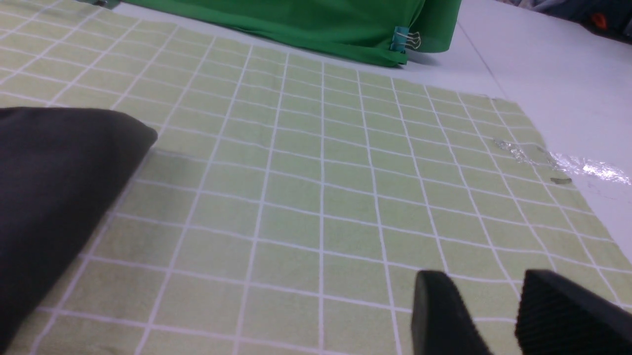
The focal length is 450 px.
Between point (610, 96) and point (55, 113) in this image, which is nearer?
point (55, 113)

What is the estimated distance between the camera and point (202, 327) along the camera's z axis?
0.823 ft

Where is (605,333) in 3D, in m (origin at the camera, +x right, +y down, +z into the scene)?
(0.051, 0.027, 0.081)

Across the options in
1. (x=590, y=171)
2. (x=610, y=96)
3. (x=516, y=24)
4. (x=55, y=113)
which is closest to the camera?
(x=55, y=113)

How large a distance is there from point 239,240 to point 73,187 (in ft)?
0.347

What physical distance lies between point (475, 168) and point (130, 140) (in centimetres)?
33.3

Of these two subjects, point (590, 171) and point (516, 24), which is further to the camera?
point (516, 24)

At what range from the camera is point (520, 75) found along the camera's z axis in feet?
2.523

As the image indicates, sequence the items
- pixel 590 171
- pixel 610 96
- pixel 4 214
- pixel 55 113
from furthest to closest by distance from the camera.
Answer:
pixel 610 96 → pixel 590 171 → pixel 55 113 → pixel 4 214

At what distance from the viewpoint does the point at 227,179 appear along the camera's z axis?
14.07 inches

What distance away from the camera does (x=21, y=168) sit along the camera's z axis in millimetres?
254

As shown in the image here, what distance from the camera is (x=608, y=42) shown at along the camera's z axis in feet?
3.883

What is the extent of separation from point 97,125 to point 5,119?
57mm

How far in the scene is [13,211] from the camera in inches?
8.90

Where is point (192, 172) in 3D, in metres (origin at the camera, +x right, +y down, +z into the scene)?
(-0.105, -0.011, 0.354)

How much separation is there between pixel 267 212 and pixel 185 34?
337 mm

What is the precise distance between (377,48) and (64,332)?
534 mm

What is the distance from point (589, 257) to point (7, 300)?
0.423 metres

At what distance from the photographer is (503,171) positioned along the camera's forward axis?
480 millimetres

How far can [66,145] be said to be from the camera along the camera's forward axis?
0.282 metres

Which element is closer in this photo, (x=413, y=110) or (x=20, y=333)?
(x=20, y=333)

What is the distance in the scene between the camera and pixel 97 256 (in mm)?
270

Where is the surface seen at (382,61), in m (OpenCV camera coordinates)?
(0.082, -0.178, 0.641)
